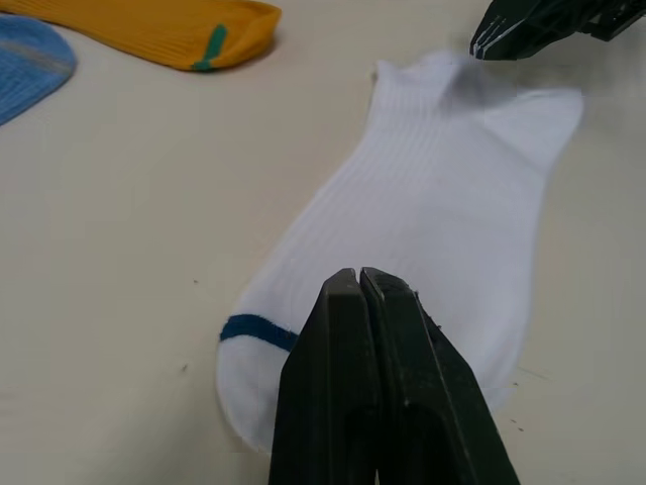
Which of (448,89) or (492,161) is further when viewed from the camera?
(448,89)

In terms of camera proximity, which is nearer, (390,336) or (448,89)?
(390,336)

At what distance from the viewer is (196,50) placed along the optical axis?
0.22 meters

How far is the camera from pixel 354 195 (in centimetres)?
15.2

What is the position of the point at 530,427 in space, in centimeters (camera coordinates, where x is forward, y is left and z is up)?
(10.2, -5.3, -4.8)

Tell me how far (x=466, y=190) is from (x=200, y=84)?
143 millimetres

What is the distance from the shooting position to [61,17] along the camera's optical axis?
0.24 metres

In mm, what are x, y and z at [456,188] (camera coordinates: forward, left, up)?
(156, -52, 20)

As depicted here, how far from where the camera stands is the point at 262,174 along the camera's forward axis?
6.34 inches

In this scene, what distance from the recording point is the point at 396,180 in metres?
0.16

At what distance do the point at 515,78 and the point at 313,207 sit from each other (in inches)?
5.84

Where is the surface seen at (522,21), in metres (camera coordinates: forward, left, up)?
(0.158, -0.079, 0.087)

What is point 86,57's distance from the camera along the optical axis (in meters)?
0.22

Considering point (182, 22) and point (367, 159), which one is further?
point (182, 22)

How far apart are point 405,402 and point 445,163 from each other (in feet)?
0.42

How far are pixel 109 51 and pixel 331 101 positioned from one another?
13.5 centimetres

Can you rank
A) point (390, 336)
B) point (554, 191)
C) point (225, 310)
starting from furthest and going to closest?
point (554, 191)
point (225, 310)
point (390, 336)

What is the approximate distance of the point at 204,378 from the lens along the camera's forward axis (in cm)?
10.7

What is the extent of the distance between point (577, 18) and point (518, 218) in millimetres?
95

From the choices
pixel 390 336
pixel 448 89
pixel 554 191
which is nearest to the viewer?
pixel 390 336

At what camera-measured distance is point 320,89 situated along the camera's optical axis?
204 millimetres

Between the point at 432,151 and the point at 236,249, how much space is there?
0.304ft

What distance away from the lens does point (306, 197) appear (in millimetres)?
153
